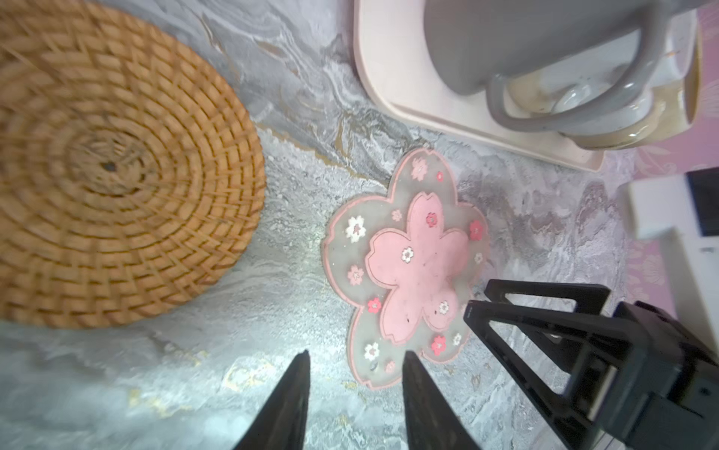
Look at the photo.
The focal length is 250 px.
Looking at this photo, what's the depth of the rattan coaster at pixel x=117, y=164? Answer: Approx. 0.094 meters.
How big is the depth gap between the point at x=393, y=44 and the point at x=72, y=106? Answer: Approx. 0.072 meters.
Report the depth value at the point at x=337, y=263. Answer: Approx. 0.148 meters.
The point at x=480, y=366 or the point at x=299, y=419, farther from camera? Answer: The point at x=480, y=366.
